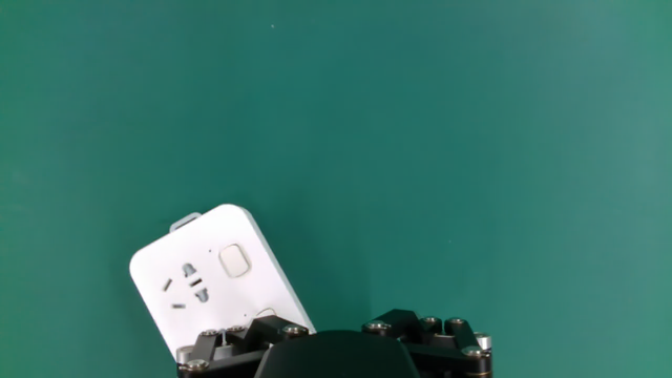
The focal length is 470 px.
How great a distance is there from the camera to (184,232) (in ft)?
0.91

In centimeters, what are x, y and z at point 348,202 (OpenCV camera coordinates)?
(0.5, 0.4, 30.8)

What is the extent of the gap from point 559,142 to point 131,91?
284 mm

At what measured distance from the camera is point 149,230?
0.30 m

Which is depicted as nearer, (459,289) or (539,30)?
(459,289)

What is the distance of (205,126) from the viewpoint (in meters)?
0.31

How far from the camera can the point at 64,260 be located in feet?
0.98

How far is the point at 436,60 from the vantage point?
1.049 ft

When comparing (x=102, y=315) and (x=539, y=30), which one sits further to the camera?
(x=539, y=30)

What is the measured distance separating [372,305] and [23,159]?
0.799ft

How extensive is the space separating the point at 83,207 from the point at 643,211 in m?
0.36

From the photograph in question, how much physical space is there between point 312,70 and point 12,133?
20.0cm

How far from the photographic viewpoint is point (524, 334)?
0.30 m

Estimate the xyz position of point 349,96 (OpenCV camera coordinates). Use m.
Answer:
(0.006, -0.066, 0.316)

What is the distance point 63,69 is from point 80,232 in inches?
4.28

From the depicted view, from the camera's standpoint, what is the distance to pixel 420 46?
32.1 centimetres

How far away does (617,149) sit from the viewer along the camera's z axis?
315mm

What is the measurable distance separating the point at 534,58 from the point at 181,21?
23.9 centimetres

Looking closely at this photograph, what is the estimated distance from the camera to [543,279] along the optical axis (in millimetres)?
304

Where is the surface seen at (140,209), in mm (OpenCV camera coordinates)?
(-128, 9, 305)
